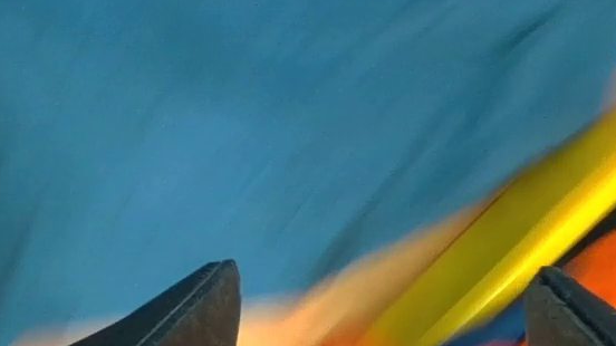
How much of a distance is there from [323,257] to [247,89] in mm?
89

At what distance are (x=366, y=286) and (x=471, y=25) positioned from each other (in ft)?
0.435

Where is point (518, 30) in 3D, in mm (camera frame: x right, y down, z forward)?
(90, -61, 301)

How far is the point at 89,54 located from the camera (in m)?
0.277

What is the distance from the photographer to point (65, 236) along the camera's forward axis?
0.308 metres

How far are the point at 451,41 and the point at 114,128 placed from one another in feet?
0.460

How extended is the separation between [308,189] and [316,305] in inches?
2.50

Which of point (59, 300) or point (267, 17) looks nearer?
point (267, 17)

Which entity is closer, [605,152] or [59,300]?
[605,152]

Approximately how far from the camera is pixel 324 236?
0.329 m

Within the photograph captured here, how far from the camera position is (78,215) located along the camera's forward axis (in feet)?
1.001

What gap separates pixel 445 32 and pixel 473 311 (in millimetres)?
115

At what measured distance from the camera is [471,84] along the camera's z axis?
0.307m

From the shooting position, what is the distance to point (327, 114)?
0.996ft

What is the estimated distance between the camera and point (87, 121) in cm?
28.8

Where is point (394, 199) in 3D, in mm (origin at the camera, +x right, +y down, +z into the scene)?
(40, 12, 326)

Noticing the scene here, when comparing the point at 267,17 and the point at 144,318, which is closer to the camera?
the point at 144,318

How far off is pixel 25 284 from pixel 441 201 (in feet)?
0.605

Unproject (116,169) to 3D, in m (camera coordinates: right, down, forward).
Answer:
(-0.076, -0.001, 0.298)

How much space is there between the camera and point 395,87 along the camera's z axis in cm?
30.3

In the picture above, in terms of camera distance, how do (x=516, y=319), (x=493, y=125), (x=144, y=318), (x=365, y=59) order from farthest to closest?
(x=493, y=125) → (x=365, y=59) → (x=516, y=319) → (x=144, y=318)

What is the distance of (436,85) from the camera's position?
305 millimetres

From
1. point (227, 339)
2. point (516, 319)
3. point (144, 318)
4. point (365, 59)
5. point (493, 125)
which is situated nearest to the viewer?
point (144, 318)
